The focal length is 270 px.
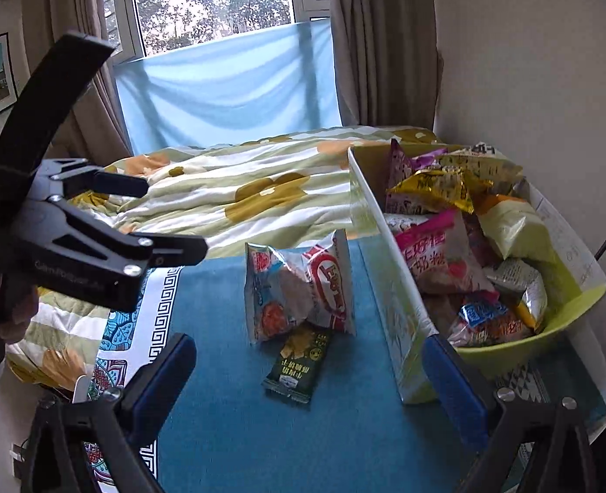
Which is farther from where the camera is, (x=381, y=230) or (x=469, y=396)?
(x=381, y=230)

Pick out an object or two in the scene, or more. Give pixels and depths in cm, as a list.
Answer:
- green bar [296, 367]: 26.4 cm

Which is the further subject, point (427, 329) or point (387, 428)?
point (387, 428)

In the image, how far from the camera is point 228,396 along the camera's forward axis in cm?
24.9

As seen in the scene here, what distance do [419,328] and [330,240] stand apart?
157 millimetres

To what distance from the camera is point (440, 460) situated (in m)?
0.17

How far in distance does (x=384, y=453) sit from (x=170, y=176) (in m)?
1.13

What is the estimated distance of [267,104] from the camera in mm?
1340

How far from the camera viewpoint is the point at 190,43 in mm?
1032

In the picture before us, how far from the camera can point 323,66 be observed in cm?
123.7

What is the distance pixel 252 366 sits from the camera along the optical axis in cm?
27.5

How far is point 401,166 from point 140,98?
5.086 ft

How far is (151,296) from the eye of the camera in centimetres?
36.5

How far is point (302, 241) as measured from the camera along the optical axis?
0.67 metres

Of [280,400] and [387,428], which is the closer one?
[387,428]

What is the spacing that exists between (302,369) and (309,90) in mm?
1460

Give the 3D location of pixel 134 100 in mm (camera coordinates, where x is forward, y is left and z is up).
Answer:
(1146, 967, 856)

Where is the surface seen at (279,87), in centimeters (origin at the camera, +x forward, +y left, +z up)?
(129.0, 13.0, 87.6)
